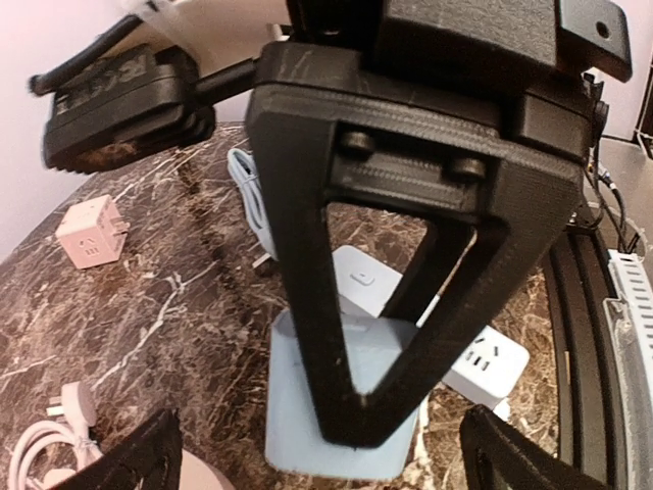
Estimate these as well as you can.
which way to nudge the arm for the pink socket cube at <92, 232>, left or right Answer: left
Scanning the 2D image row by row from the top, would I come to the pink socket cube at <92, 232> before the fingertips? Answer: yes
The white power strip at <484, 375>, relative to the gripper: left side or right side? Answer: right
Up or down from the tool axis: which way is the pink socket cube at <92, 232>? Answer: down
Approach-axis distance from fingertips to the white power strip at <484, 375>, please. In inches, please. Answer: 3.2 in
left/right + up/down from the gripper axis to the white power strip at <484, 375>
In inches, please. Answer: 3.9 in right, 2.5 in down
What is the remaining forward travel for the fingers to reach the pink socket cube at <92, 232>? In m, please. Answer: 0.238 m
